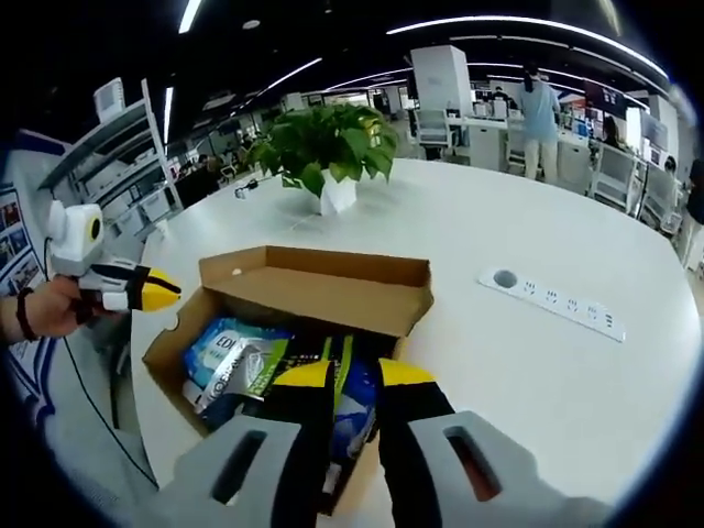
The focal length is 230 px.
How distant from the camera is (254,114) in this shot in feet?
16.231

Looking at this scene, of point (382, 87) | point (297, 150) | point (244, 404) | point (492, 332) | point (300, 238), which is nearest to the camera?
point (244, 404)

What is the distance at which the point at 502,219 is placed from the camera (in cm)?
43.9

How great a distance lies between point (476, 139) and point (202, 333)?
3049mm

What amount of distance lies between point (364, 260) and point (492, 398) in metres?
0.257

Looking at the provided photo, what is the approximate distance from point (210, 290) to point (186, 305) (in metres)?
0.044

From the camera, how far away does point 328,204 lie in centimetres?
58.4

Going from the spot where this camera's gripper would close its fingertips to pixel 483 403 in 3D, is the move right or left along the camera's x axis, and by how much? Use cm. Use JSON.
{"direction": "right", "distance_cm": 12.6}

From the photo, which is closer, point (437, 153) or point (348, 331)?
point (348, 331)

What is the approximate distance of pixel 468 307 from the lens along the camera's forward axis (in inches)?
11.32

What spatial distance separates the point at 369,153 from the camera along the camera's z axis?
470 mm

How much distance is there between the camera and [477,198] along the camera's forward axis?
0.538 meters

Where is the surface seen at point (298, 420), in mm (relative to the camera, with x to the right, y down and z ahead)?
(-18, 53, 61)

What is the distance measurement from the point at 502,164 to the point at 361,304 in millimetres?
2941

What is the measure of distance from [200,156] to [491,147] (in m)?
6.207

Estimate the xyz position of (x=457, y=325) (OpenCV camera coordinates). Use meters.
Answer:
(0.135, 0.084, 0.271)

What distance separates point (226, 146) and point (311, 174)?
20.280ft

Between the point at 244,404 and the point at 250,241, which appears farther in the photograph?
the point at 250,241

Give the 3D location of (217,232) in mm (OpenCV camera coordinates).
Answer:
(-467, -95, 700)

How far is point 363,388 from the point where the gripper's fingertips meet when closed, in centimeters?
7.6

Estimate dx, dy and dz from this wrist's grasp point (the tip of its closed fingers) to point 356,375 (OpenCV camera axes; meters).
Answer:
(-0.008, 0.048, 0.061)

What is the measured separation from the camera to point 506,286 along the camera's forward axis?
0.976 ft

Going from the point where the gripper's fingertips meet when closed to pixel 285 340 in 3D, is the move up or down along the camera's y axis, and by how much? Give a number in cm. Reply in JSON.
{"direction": "down", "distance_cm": 3.1}

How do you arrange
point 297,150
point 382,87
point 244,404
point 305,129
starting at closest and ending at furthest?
point 244,404 → point 305,129 → point 297,150 → point 382,87

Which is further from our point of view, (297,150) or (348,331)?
(297,150)

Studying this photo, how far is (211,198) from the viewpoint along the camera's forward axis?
1.206 meters

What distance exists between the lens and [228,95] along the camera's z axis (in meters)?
4.150
